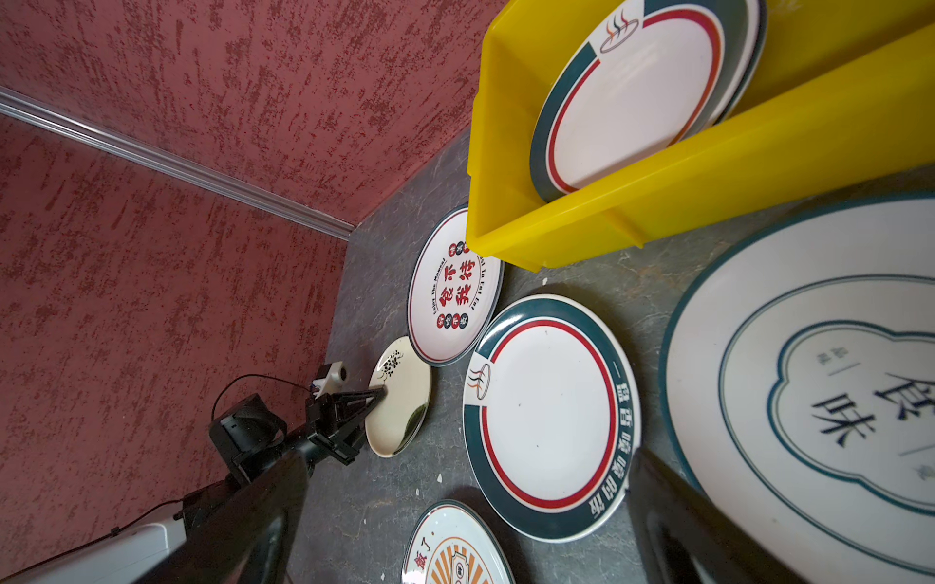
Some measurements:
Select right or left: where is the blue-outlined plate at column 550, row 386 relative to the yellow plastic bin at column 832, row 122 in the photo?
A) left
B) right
A
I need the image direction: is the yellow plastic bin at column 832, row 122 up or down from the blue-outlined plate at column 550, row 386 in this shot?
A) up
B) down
A
